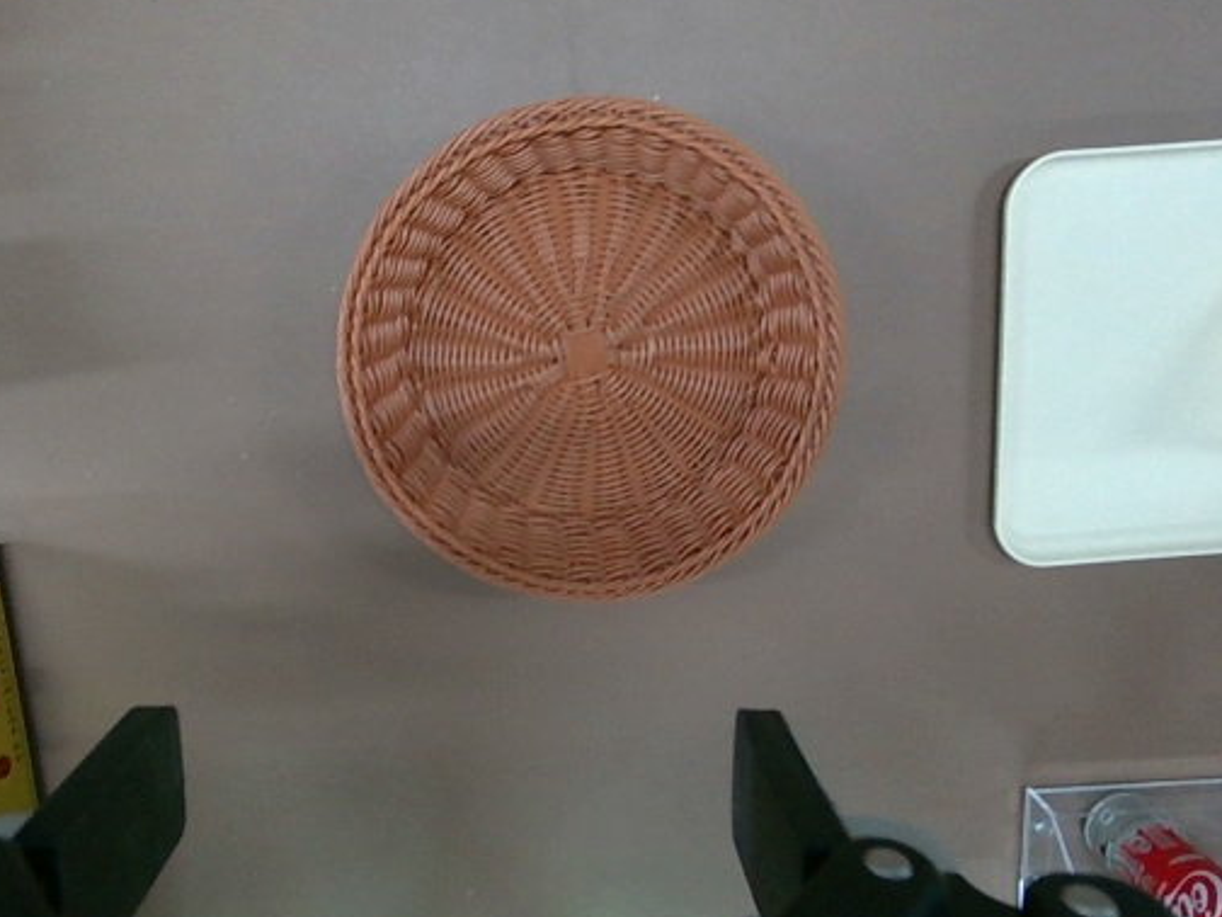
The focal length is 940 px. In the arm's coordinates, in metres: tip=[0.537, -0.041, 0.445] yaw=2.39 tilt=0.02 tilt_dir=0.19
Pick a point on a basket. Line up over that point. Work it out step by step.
Basket: pixel (590, 345)
Where the gripper would land: (519, 380)
Offset right in the image ≈ 0.045 m
Offset up in the image ≈ 0.022 m
Image right, in the arm's axes = (cos(yaw), sin(yaw)) = (cos(2.39), sin(2.39)) = (-0.731, 0.683)
Image up, in the arm's axes = (-sin(yaw), cos(yaw)) = (-0.683, -0.731)
Move = offset right × image right + offset up × image up = 0.045 × (-0.731, 0.683) + 0.022 × (-0.683, -0.731) = (-0.048, 0.015) m
New position = tip + move = (0.537, -0.041) + (-0.048, 0.015) = (0.489, -0.026) m
Length of the move = √((-0.048)² + 0.015²) = 0.050 m
Lined up to begin with (within 0.02 m)? 0.050 ≥ 0.02, so no
